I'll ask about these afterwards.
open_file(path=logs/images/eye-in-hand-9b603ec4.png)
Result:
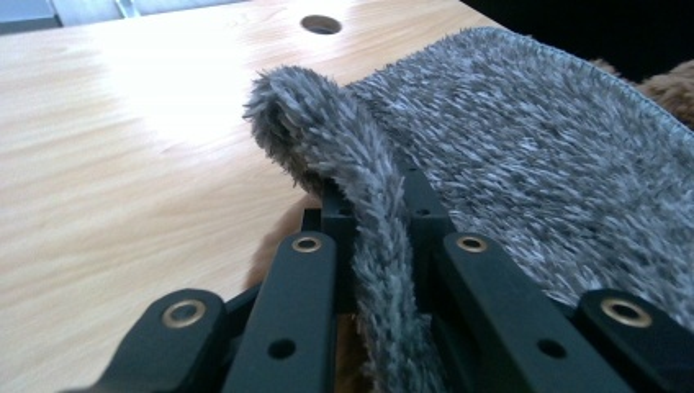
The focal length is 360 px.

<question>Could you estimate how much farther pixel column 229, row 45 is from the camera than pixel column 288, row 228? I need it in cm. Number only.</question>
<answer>13.5</answer>
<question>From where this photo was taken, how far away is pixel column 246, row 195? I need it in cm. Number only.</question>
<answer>24.8</answer>
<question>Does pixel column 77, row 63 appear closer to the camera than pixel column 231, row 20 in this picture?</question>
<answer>Yes.</answer>
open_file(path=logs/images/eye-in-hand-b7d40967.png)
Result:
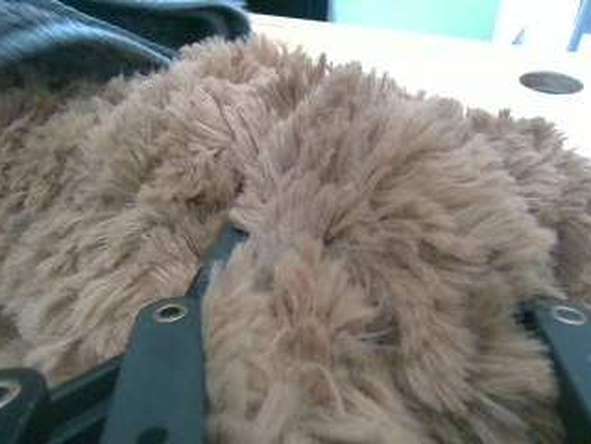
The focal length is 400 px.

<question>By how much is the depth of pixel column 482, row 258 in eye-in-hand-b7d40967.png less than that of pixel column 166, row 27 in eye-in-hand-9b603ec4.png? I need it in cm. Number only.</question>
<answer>30.5</answer>
